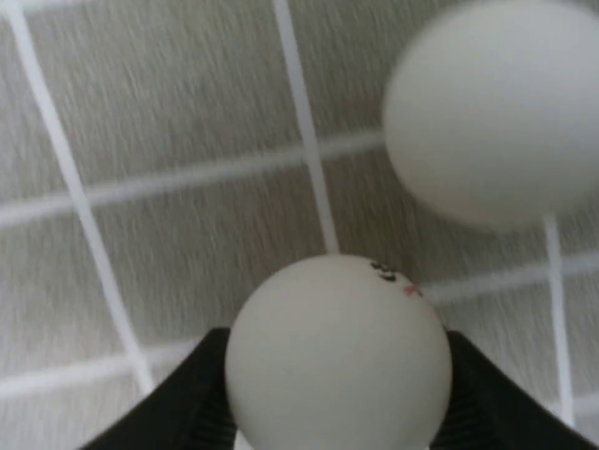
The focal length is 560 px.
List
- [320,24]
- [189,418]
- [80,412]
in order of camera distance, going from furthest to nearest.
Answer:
[80,412] → [320,24] → [189,418]

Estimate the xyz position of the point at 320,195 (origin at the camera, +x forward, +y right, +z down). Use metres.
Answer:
(0.120, 0.004, -0.006)

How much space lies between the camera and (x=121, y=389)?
133mm

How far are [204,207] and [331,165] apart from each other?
2.8cm

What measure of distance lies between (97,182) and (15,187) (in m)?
0.016

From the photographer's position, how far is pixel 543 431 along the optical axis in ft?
0.253

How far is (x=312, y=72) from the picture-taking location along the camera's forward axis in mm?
113

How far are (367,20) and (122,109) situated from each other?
0.051m

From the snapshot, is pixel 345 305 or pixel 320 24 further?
pixel 320 24

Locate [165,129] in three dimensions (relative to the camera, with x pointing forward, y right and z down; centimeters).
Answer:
(11.5, -2.7, -1.9)

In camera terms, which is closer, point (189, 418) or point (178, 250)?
point (189, 418)

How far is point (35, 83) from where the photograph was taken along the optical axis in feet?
0.368

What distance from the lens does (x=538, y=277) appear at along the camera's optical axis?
0.128 meters

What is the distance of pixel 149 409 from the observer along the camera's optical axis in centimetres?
8.5

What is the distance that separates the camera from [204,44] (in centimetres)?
11.1

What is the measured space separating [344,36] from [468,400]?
0.071 metres

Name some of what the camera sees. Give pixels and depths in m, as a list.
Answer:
- marked ball (338, 357): 0.086 m

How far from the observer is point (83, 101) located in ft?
0.372
